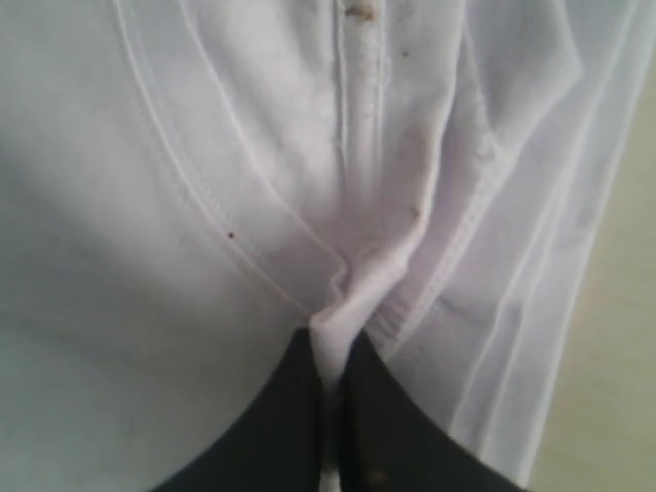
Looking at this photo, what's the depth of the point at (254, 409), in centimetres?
approximately 8 cm

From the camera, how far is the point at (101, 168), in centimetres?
approximately 13 cm

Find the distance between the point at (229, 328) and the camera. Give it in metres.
approximately 0.13 m

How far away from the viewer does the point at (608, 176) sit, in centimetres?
approximately 9 cm

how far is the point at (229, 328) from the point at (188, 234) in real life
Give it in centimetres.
approximately 3 cm

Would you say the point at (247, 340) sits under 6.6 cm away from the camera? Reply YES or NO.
NO

